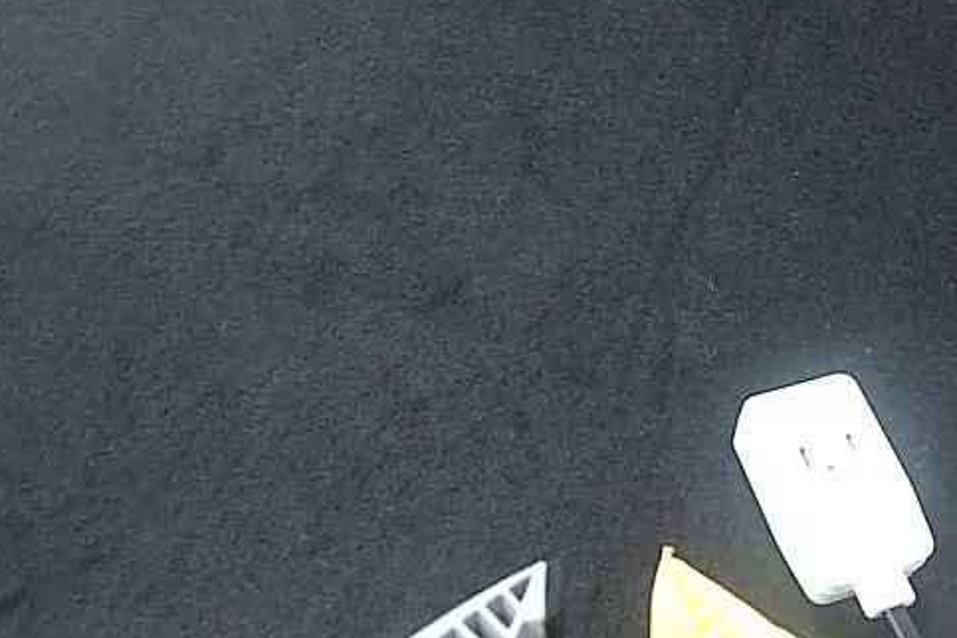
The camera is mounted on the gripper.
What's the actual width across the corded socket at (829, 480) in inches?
Approximately 1.3 in.
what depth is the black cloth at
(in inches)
Approximately 9.9 in.
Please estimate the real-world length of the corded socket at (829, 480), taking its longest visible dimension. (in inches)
Approximately 2.2 in.
